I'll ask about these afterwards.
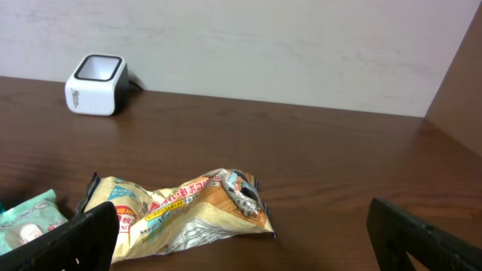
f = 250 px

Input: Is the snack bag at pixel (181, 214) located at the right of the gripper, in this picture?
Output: Nope.
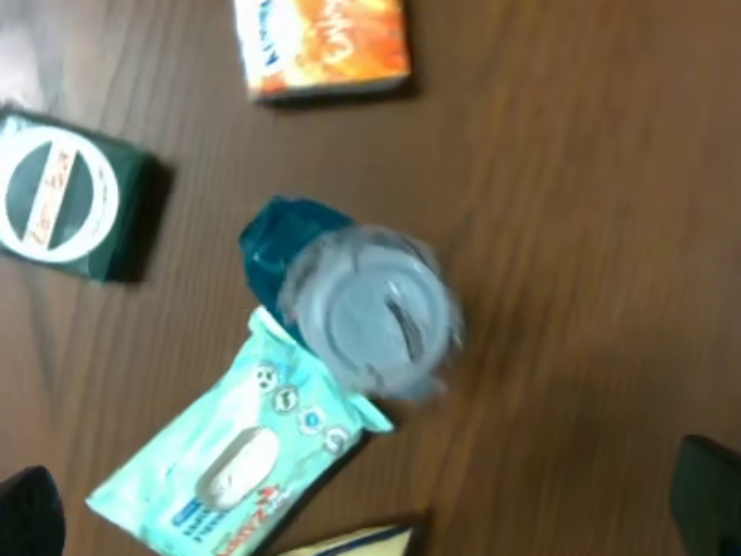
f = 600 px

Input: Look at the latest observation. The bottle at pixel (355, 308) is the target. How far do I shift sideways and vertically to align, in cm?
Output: Right: 0.1 centimeters, up: 1.3 centimeters.
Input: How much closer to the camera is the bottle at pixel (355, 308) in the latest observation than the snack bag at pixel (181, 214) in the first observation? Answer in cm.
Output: 10.1 centimeters.
